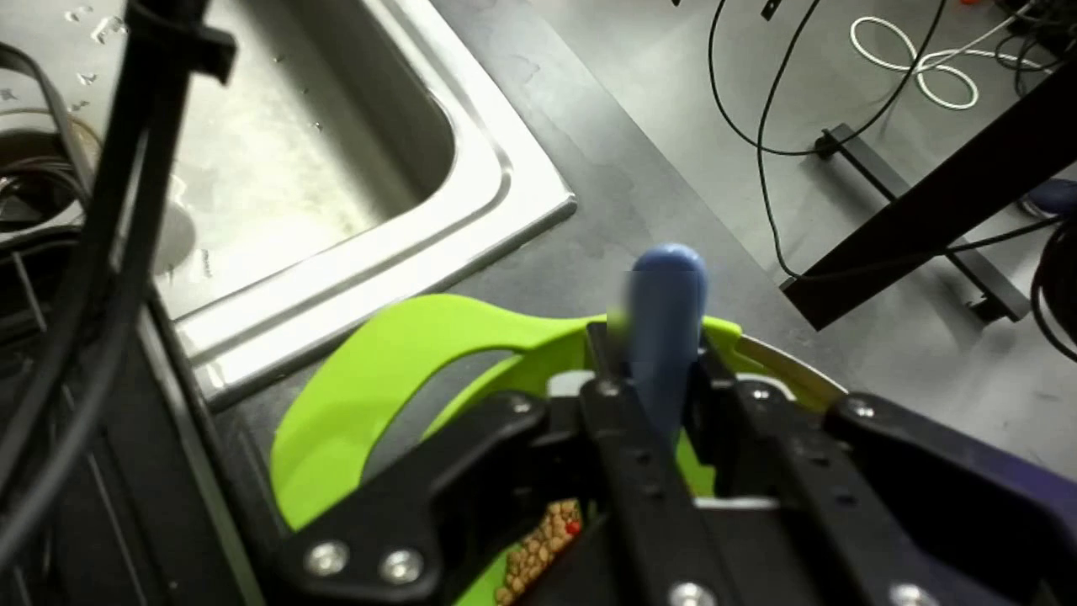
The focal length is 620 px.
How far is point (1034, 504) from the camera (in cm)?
9.4
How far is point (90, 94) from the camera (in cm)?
45.7
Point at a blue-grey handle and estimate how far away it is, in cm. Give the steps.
Pixel: (667, 284)
Edges: (629, 338), (697, 348)
Apparent span = √((697 − 629)² + (348 − 338)²) = 69 px
Physical span ≈ 1.7 cm
Depth = focal length × physical span ÷ apparent span = 620 × 1.7 ÷ 69 = 15.3 cm
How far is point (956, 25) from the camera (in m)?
1.906
